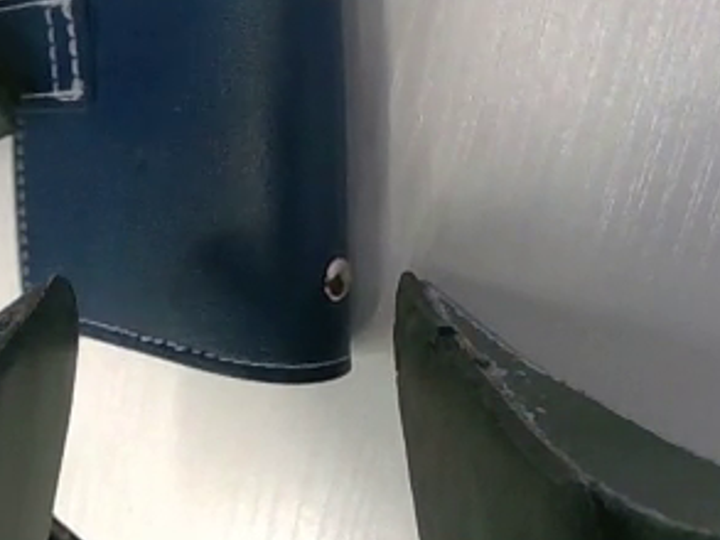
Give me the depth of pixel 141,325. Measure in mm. ~163 millimeters
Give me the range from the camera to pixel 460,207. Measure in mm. ~146 millimeters
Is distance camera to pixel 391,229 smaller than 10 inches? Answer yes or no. yes
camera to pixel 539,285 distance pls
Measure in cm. ~14 centimeters
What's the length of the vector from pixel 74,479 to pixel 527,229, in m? ~0.13 meters
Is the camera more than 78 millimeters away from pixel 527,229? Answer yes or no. yes
